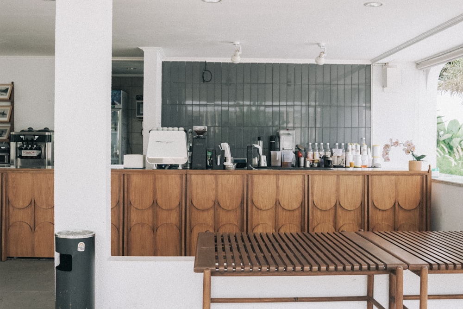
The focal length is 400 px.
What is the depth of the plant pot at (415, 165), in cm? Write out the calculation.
Endpoints: (408, 165), (422, 165)
True size ≈ 13.7 cm
Size in pixels = 422 − 408 = 14 px
Distance = focal length × true size ÷ size in pixels = 400 × 13.7 ÷ 14 = 391.4 cm
